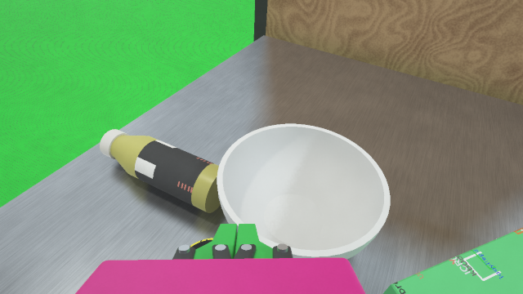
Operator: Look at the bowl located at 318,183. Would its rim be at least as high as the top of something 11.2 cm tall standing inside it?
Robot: No.
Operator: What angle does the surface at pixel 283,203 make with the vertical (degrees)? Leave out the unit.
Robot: 90
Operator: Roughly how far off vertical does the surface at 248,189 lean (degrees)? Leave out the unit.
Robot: 44
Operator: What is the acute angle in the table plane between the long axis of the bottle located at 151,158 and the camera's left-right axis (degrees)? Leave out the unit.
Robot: 27
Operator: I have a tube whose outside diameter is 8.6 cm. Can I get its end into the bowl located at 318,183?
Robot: Yes.
